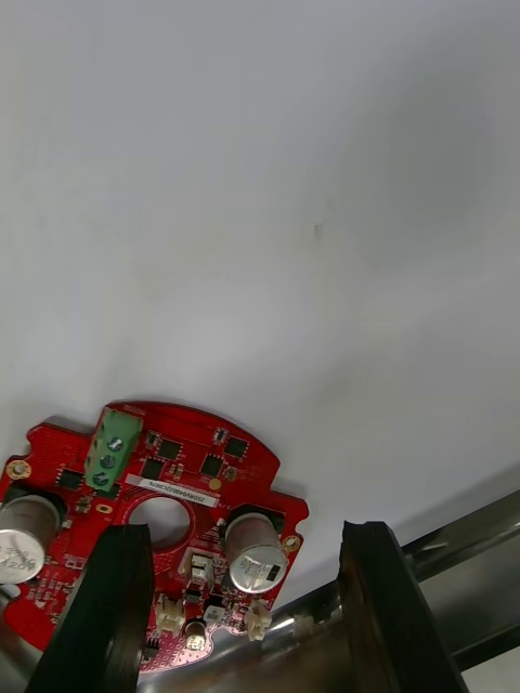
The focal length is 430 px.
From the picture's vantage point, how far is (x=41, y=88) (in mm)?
91

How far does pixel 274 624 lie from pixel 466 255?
0.454ft

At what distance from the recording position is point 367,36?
9.4 centimetres

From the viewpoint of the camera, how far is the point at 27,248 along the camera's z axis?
102mm

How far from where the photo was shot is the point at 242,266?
4.29 inches

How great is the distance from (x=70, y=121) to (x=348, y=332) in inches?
3.37

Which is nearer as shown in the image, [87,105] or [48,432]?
[87,105]

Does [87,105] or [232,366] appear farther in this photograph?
[232,366]

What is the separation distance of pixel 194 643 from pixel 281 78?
0.521 ft

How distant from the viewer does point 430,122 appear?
10.2 cm

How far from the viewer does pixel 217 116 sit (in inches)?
3.80

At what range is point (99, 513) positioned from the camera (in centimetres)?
12.1

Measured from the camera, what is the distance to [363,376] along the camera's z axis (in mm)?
124

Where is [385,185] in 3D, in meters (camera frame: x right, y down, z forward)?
(0.034, -0.037, 0.106)

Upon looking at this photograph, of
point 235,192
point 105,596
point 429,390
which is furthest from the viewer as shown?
point 429,390

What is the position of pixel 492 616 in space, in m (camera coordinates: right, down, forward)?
(0.074, 0.086, 0.129)

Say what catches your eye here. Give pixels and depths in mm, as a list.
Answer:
- circuit board [217,476]: 125 mm

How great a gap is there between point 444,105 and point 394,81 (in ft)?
0.045
